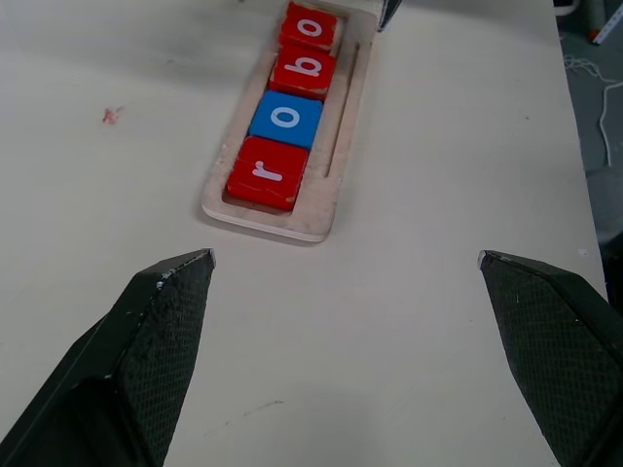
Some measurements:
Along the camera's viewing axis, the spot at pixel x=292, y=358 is 148 millimeters out.
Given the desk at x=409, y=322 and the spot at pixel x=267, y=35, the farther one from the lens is the spot at pixel x=267, y=35.
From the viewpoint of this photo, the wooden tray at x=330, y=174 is 183 millimeters away.
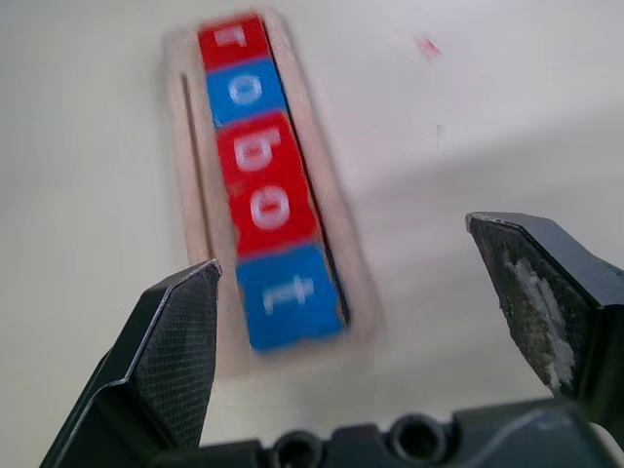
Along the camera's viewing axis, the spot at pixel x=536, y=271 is 72 millimeters out.
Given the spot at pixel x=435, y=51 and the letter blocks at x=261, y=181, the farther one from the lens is the spot at pixel x=435, y=51.
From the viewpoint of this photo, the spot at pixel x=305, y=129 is 156 millimeters away.
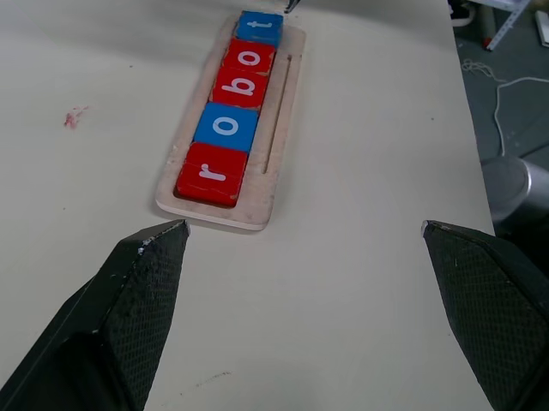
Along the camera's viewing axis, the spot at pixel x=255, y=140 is 194 millimeters out.
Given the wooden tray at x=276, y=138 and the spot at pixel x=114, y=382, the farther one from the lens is the wooden tray at x=276, y=138.
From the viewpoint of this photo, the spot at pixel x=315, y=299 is 163 millimeters away.
